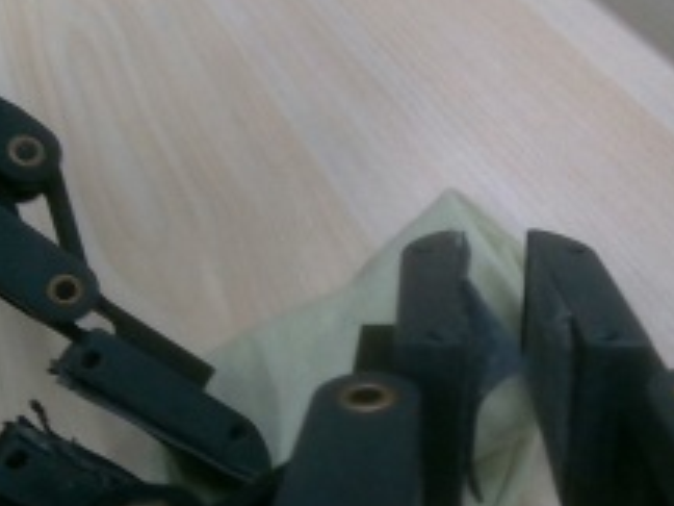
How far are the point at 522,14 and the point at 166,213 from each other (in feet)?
0.39

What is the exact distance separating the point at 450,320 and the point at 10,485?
7.2 centimetres

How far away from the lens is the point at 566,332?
7.2cm

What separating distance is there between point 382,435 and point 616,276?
0.11 m

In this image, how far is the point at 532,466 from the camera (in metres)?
0.12

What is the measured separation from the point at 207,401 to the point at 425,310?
0.06m

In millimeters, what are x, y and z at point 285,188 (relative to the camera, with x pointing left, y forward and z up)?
(13, 187, 17)

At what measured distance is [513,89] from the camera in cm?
18.4

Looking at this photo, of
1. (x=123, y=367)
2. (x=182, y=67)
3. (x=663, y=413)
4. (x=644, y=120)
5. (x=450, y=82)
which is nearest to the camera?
(x=663, y=413)

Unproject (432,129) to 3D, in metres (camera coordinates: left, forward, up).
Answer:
(-0.027, 0.184, 0.034)

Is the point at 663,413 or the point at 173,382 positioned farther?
the point at 173,382

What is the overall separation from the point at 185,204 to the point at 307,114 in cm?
4.3

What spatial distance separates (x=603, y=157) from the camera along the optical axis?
16.6cm

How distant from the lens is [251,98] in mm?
207

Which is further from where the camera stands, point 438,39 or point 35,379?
point 438,39

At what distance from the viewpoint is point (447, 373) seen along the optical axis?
2.75 inches

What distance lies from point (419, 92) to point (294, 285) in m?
0.07

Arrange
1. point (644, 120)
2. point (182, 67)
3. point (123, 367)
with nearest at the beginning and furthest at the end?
point (123, 367) → point (644, 120) → point (182, 67)

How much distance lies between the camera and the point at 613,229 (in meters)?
0.16

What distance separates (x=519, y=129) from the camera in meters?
0.18

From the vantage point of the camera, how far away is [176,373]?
12.3 cm

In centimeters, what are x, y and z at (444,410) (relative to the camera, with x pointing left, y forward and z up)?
(-1.2, 7.1, -1.7)

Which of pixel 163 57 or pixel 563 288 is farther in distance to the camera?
pixel 163 57
